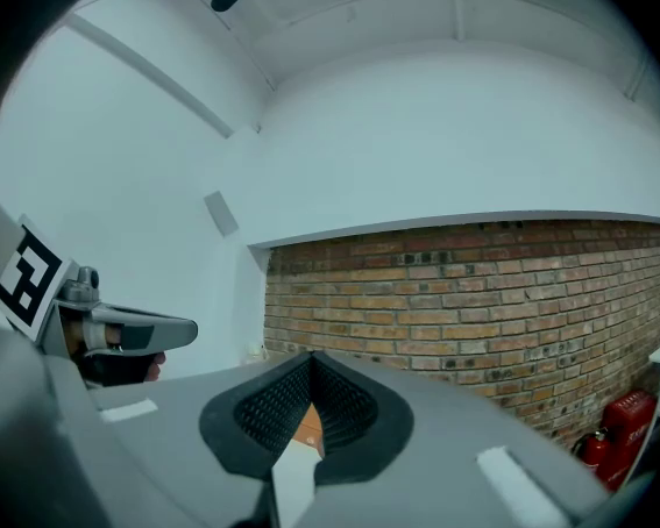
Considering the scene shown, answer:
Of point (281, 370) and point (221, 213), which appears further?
point (221, 213)

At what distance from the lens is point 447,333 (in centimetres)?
57.9

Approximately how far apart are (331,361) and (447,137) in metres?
0.912

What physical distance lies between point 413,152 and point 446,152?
5.20 inches

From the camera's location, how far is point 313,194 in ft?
2.444

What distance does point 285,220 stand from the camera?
77.0 centimetres

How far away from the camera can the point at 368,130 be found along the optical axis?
0.722 metres

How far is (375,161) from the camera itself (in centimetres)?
67.4

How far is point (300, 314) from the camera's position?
32.11 inches

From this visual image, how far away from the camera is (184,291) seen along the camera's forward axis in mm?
615

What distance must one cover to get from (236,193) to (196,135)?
456 mm

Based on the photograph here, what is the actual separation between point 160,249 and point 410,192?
1020 mm

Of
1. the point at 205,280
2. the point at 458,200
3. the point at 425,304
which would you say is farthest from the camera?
the point at 205,280

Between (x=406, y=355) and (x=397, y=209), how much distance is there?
1.802 ft

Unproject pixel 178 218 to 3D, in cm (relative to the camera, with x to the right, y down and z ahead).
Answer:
(-68.6, -21.6, 62.2)

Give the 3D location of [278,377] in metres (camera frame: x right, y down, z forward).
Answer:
(-0.025, 0.057, 0.075)

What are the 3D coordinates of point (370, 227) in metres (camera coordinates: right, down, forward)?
(0.155, -0.139, 0.655)

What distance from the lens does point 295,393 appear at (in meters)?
0.085

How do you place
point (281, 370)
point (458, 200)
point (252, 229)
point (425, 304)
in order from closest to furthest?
point (281, 370) < point (458, 200) < point (425, 304) < point (252, 229)

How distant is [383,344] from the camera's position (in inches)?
25.79

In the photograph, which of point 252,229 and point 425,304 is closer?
point 425,304

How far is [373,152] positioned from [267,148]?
69.7cm

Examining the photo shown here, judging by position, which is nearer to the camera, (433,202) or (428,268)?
(433,202)
